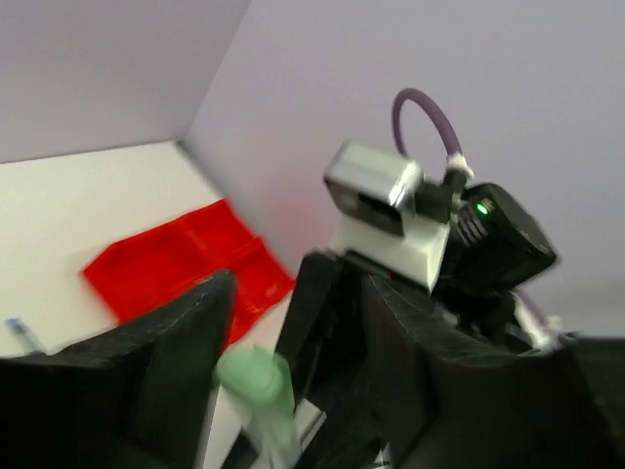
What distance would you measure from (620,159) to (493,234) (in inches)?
18.33

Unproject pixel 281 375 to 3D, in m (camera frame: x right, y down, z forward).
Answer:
(-0.010, 0.047, 0.130)

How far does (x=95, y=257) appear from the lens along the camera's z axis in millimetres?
657

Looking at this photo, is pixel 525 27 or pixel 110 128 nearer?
pixel 525 27

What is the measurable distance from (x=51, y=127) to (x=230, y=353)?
752mm

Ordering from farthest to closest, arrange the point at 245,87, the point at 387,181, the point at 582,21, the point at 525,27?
the point at 245,87
the point at 525,27
the point at 582,21
the point at 387,181

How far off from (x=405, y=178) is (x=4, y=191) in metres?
0.732

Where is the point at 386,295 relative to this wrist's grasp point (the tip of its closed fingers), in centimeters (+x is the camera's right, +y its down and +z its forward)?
(2.8, 0.1, -3.3)

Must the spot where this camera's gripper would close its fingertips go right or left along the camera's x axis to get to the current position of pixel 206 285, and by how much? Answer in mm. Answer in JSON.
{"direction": "left", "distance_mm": 28}

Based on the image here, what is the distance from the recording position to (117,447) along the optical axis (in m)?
0.068

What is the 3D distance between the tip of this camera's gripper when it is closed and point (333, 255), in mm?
68

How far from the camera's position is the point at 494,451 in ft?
0.161

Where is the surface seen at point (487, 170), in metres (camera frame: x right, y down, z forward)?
(0.294, -0.113, 0.639)

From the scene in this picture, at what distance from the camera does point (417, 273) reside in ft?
0.656

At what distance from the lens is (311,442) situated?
18.1cm

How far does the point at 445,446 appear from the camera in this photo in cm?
6.4

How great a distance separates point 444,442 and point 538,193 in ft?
2.137

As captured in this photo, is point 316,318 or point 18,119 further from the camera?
point 18,119

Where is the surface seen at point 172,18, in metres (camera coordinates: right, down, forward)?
(-0.250, -0.392, 0.677)

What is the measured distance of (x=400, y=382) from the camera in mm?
84

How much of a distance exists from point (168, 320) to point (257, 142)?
2.714 feet

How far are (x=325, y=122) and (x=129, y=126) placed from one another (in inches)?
16.76

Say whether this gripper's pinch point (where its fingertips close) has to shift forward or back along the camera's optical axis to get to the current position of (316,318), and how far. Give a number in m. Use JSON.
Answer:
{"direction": "forward", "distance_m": 0.052}

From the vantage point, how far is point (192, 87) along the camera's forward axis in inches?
33.92

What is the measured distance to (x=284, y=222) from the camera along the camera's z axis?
908 millimetres

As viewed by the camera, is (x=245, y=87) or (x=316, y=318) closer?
(x=316, y=318)

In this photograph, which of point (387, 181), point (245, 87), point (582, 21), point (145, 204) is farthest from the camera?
point (245, 87)
